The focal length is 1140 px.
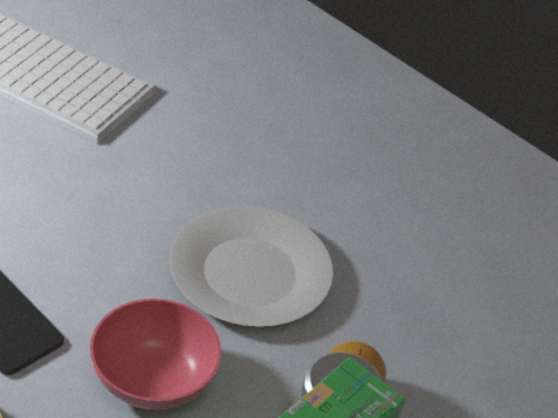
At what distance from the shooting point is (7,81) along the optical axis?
1.437 metres

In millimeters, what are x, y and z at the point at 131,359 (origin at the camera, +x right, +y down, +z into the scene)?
(-152, 154, 1162)

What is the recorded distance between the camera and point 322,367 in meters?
1.052

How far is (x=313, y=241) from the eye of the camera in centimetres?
130.5

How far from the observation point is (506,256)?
135.2 centimetres

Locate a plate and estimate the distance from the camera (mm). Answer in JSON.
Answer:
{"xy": [251, 265], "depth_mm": 1281}

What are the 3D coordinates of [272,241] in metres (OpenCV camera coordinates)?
(-0.007, 0.037, 1.311)

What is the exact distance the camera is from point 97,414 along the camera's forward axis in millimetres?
1113

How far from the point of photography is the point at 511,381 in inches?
47.81

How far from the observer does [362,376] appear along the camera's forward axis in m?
0.899

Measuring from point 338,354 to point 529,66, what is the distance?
1.897 meters

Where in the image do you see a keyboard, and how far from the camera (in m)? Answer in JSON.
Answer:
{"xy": [34, 70], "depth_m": 1.460}

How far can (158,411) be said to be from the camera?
1125mm
